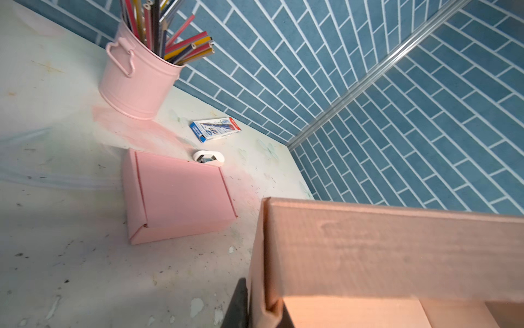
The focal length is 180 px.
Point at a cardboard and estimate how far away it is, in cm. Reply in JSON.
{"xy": [357, 265], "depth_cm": 6.1}
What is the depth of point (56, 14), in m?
0.33
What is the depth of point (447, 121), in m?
0.61
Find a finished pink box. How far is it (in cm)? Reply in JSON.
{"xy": [179, 203], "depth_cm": 24.9}
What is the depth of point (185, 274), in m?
0.25
